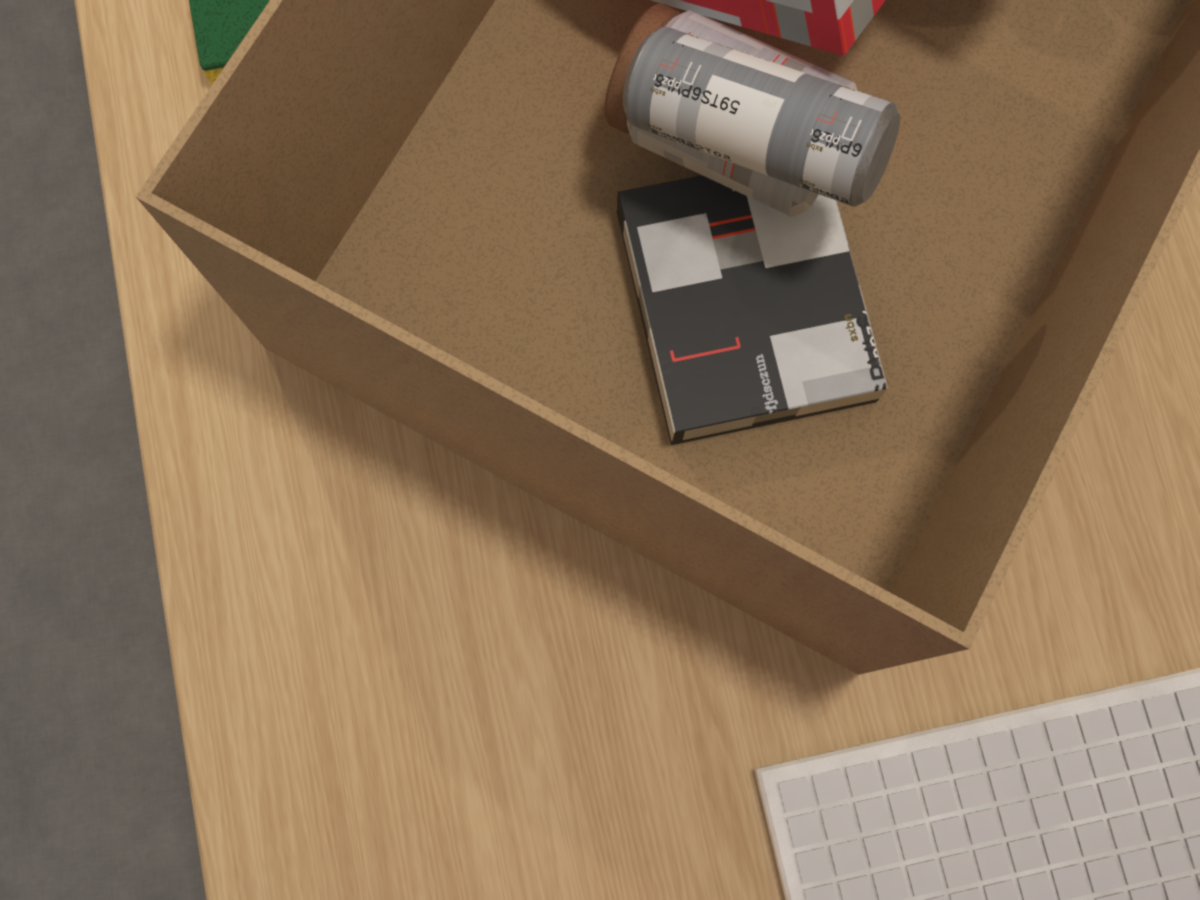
**Please tell me the depth of the box at (746, 308) as seen from the camera. Use centimeters.**
Roughly 73.2 centimetres.

**How far is the can at (761, 115) from where the picture was taken? Use centimeters.**
Roughly 61.9 centimetres.

**Range to point (350, 892)? Use centimeters.**
Roughly 69.4 centimetres.

**Using depth, how far is the box at (746, 308) from point (981, 332)? Use centimeters.**
Roughly 14.9 centimetres.

**Distance of point (1111, 113) from the lens? Use centimeters.**
Roughly 79.5 centimetres.

**camera to point (1035, 350) distance pls
Use centimeters.**
Roughly 68.7 centimetres.

